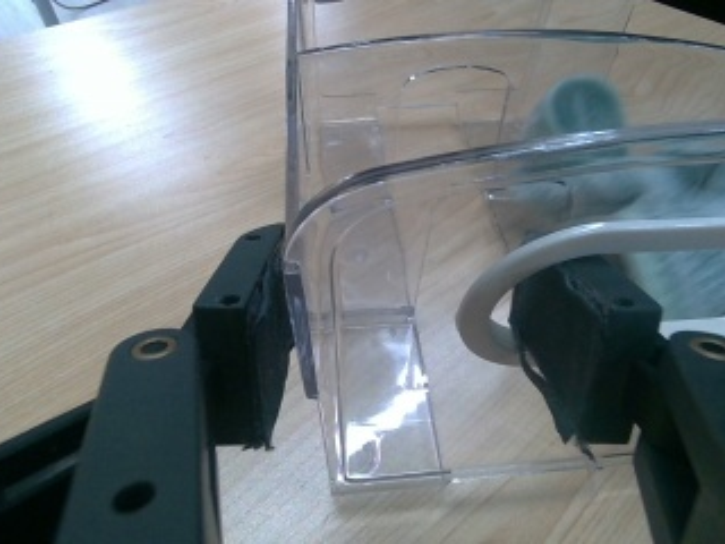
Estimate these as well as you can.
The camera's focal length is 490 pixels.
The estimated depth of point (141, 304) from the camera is 0.232 metres.
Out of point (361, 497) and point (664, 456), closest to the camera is point (664, 456).
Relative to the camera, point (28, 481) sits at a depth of 0.068 metres.
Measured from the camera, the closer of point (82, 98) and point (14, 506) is point (14, 506).
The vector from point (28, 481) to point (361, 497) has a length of 0.129 metres.
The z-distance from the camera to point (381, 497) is 0.177 metres.
